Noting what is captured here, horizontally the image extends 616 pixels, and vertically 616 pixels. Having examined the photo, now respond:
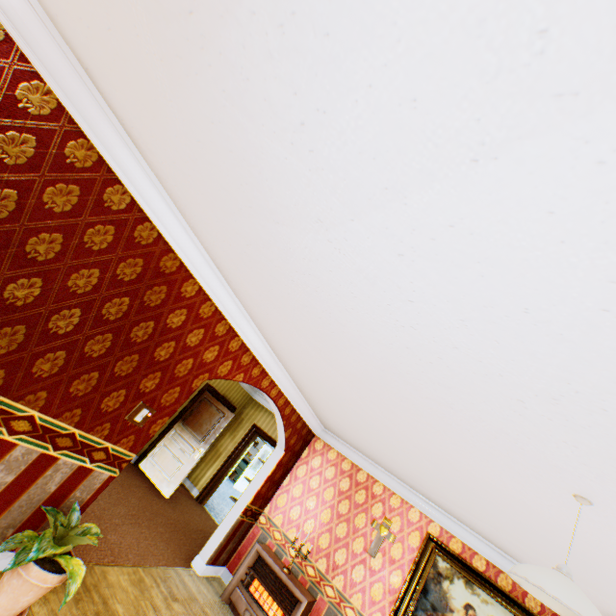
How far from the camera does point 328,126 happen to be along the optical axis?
1.19 m

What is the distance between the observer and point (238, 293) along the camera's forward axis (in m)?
3.47

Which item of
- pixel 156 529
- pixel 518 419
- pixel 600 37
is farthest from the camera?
pixel 156 529

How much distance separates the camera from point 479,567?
4773 millimetres

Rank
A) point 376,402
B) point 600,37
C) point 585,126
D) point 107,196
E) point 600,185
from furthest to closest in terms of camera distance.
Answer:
point 376,402 → point 107,196 → point 600,185 → point 585,126 → point 600,37

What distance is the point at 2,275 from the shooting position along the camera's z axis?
213cm

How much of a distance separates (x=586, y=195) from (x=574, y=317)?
0.50 m

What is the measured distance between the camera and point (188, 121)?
5.67 feet

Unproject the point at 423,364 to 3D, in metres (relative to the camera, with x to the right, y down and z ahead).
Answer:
(0.78, 0.38, 2.07)

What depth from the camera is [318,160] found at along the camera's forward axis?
1349 millimetres

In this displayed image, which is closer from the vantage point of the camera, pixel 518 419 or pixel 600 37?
pixel 600 37

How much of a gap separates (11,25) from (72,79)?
33cm

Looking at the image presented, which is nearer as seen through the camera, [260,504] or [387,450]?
[387,450]

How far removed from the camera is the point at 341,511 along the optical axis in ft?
18.9

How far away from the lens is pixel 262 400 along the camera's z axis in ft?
31.9

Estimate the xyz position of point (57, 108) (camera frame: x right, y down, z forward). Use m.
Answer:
(-1.69, -1.34, 2.07)

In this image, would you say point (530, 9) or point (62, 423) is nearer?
point (530, 9)

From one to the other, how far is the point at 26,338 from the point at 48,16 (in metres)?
2.11

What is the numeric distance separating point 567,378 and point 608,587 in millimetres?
3394

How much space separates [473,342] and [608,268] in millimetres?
716

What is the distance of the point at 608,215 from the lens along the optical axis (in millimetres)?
851

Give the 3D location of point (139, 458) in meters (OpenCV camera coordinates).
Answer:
(-4.04, 3.60, 7.36)

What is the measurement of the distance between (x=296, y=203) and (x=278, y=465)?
18.6ft
